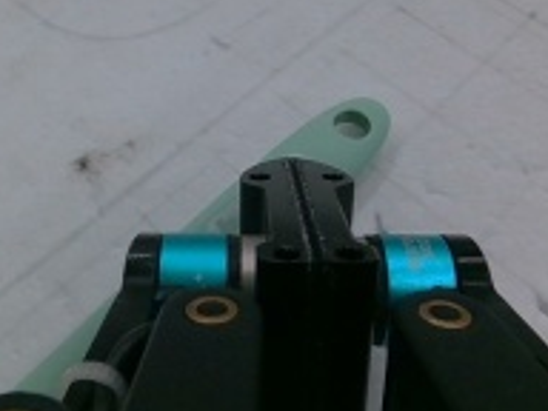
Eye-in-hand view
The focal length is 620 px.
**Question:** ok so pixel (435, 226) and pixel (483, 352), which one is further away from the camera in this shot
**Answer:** Pixel (435, 226)

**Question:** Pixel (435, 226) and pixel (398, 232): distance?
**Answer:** 0.7 cm

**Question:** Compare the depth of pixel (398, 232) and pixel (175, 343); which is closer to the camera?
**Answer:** Pixel (175, 343)

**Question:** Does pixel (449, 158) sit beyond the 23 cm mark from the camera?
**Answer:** Nope

